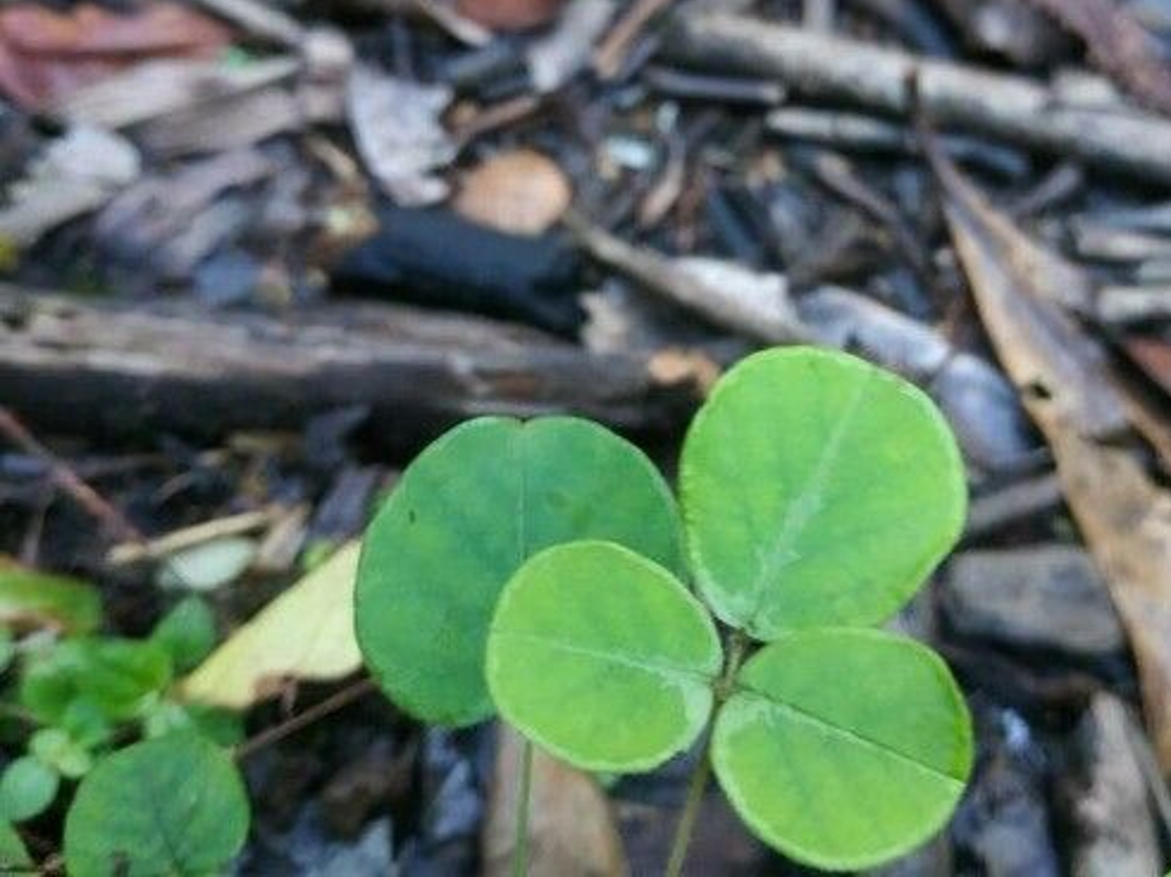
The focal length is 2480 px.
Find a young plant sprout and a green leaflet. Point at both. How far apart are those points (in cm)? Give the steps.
Young plant sprout: pixel (695, 604), depth ≈ 17.9 cm
Green leaflet: pixel (490, 544), depth ≈ 18.7 cm
Gap in the image plane ≈ 1.6 cm
Depth gap = 18.7 − 17.9 = 0.8 cm
Straight-line distance = √(gap in the image plane² + depth gap²) = √(1.6² + 0.8²) = 1.8 cm
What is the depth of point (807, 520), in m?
0.181
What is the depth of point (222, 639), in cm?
23.2
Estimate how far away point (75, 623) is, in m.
0.229
